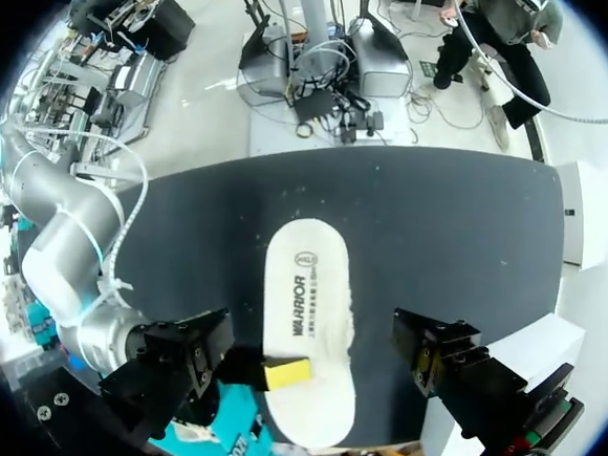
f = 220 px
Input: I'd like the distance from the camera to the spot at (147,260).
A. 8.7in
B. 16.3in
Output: B.
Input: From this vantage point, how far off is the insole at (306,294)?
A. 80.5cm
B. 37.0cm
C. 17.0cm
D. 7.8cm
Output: C.
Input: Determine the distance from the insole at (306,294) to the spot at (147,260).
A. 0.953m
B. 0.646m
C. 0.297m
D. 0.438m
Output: D.
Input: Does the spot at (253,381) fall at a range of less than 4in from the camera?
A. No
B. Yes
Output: A.
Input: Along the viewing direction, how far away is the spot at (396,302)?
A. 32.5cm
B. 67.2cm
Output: A.
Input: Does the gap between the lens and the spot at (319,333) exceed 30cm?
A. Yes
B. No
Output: B.
